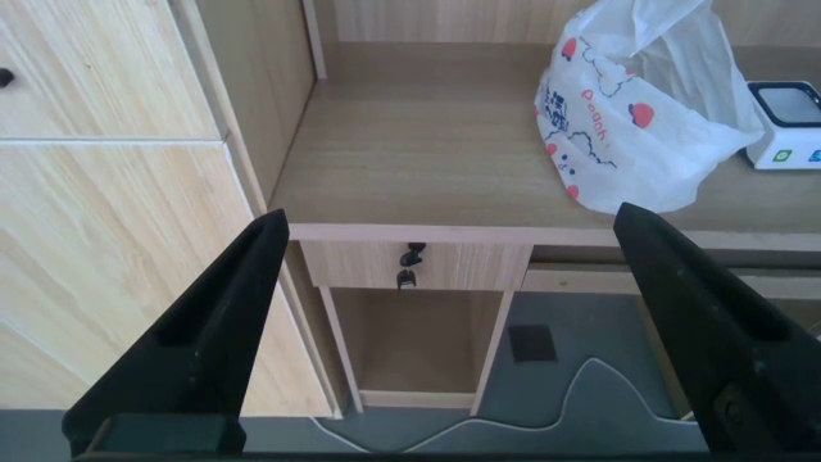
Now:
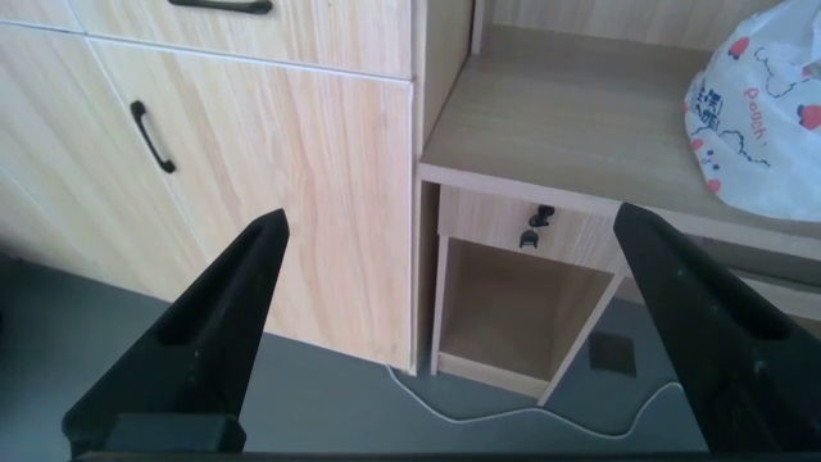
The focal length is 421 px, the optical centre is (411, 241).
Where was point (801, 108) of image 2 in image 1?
[631, 107]
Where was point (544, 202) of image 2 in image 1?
[410, 239]
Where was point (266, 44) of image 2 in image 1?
[25, 121]
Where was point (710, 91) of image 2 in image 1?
[554, 93]
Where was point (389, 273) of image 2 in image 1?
[275, 334]
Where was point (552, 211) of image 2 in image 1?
[422, 246]
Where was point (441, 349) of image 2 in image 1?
[361, 387]
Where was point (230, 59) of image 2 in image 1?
out of view
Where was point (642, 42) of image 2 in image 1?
[491, 43]
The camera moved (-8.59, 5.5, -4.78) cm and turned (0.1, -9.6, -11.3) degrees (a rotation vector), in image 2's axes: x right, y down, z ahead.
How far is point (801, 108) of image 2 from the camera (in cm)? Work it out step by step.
In image 1: (631, 107)
Lens distortion: small
Without the rotation = (631, 107) rotated by (-0.1, 9.6, 11.3) degrees = (756, 151)
Disparity in x = 756 - 801 = -45 px
Pixels from centre = 756 - 411 = 345 px
Depth = (focal length · move right - pixels from centre · move ahead) / disparity = (421 · (-8.59) - 345 · (-4.78)) / (-45) = (-3616.39 - (-1649.1)) / (-45) = -1967.29 / (-45) = 43.7 cm
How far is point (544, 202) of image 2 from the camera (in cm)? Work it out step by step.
In image 1: (410, 239)
Lens distortion: small
Without the rotation = (410, 239) rotated by (-0.1, 9.6, 11.3) degrees = (481, 247)
Disparity in x = 481 - 544 = -63 px
Pixels from centre = 481 - 411 = 70 px
Depth = (focal length · move right - pixels from centre · move ahead) / disparity = (421 · (-8.59) - 70 · (-4.78)) / (-63) = (-3616.39 - (-334.6)) / (-63) = -3281.79 / (-63) = 52.1 cm
